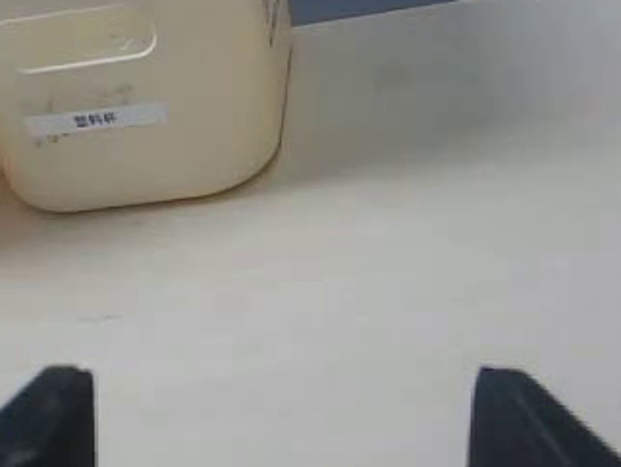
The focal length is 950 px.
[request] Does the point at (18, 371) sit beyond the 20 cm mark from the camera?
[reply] Yes
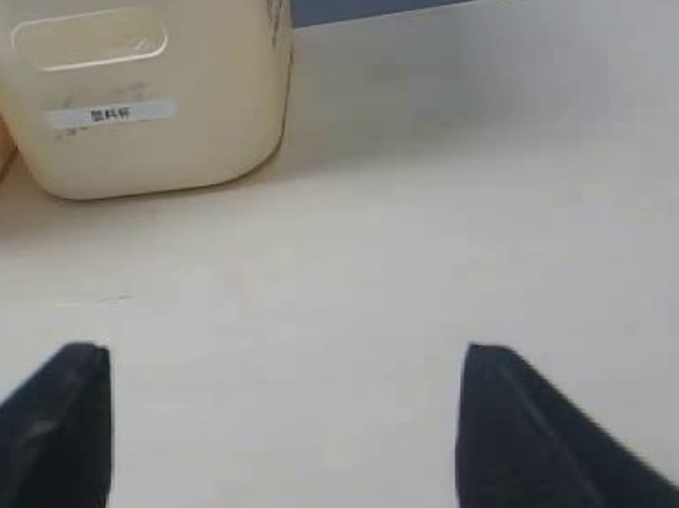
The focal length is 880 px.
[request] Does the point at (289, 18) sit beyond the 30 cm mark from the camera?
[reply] Yes
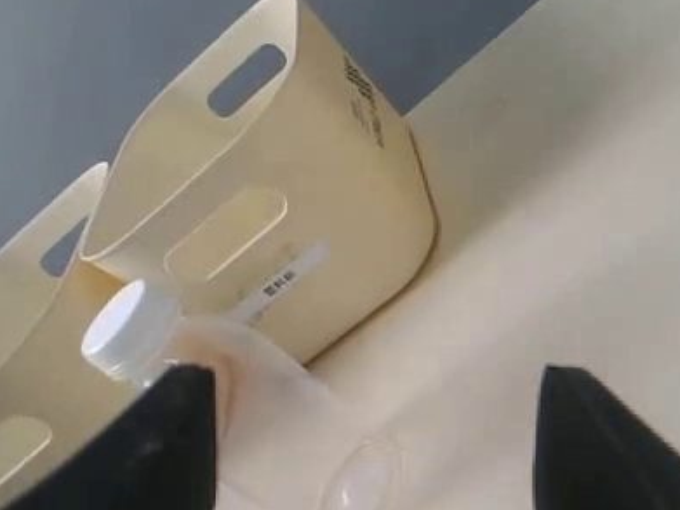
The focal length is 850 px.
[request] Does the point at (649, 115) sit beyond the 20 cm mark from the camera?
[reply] Yes
